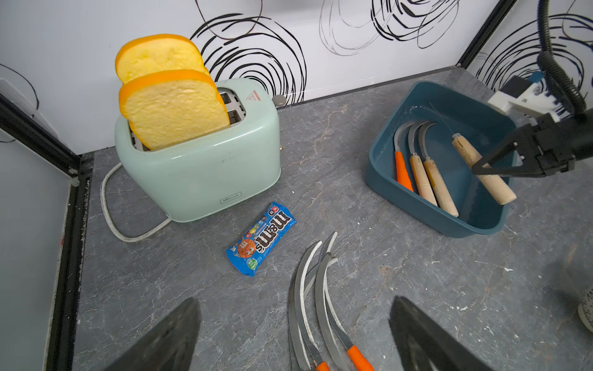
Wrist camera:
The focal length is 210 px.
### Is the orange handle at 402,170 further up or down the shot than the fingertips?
The orange handle at 402,170 is further up in the shot.

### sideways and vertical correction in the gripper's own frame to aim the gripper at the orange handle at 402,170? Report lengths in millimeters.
Aligning the claw with the orange handle at 402,170 in the end effector's frame takes 235 millimeters to the right and 86 millimeters down.

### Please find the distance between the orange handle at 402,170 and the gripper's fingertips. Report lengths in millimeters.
433 millimeters.

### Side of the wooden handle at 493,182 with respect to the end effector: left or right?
Looks like right.

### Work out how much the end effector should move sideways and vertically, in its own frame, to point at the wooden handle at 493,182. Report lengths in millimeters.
Move 330 millimeters to the right and 60 millimeters down.

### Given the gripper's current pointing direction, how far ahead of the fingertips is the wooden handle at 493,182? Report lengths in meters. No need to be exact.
Estimated 0.25 meters.

